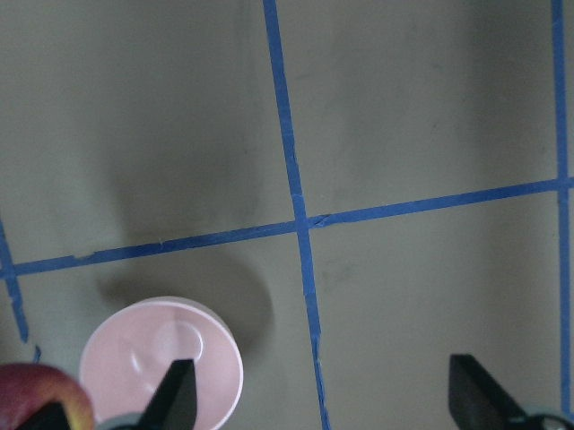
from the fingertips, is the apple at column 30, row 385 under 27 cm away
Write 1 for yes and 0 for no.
1

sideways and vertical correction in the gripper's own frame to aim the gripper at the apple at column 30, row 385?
15.6 cm left / 4.4 cm down

